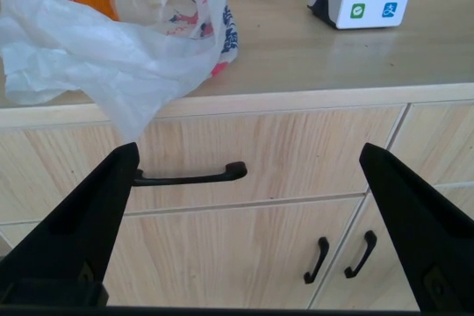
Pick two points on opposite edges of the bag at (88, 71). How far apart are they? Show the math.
Actual span ≈ 15.4 cm
Endpoints: (4, 71), (220, 71)
Span in the image = 220 − 4 = 216 px
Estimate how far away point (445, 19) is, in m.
0.424
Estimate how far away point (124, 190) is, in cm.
11.0
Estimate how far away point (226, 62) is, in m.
0.260
